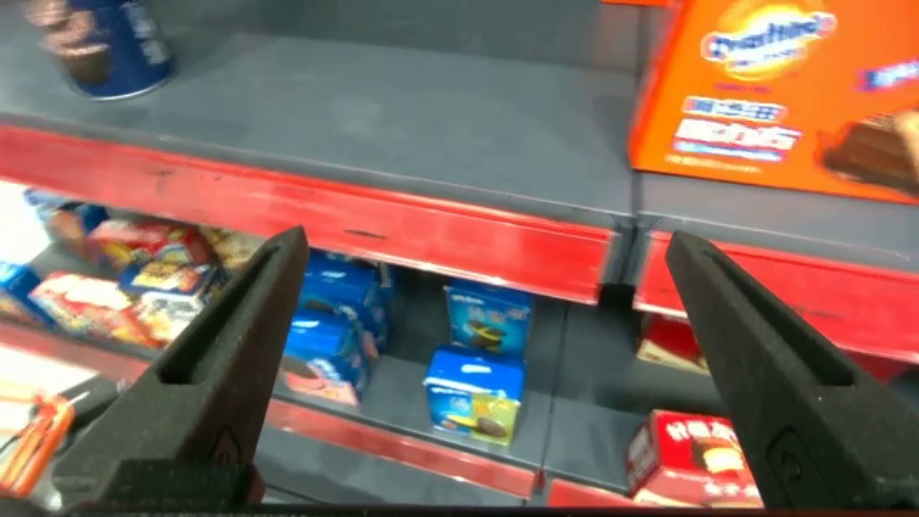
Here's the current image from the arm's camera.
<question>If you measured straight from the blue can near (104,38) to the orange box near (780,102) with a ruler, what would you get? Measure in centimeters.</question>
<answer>37</answer>
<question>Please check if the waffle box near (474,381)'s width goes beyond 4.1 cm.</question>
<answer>Yes.</answer>
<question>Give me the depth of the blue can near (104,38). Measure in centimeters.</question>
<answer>29</answer>
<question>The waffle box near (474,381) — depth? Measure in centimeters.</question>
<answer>47</answer>
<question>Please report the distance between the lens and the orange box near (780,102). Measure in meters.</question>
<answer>0.20</answer>
